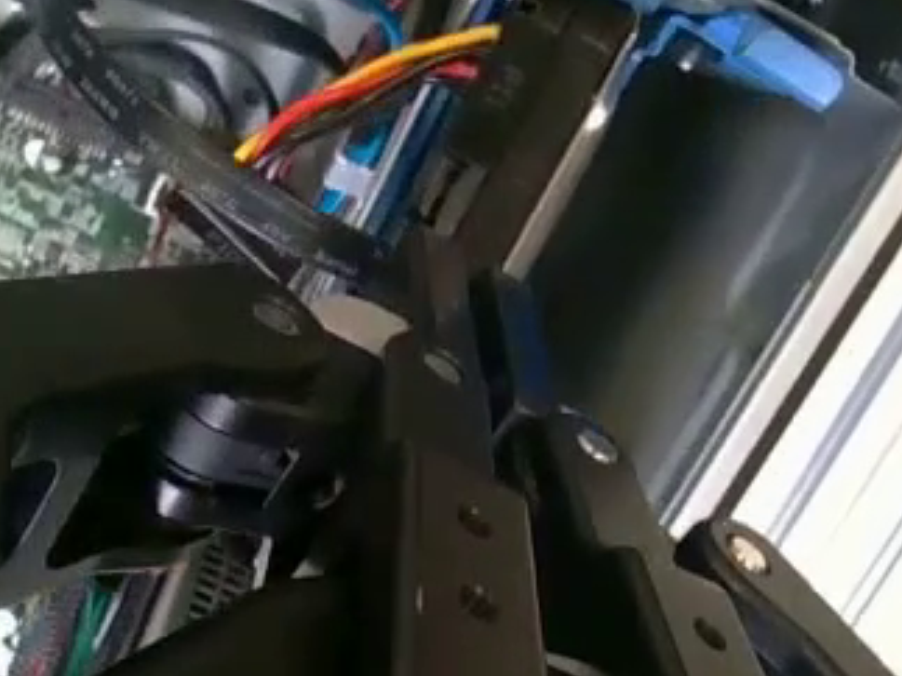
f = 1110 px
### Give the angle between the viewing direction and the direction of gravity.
17 degrees

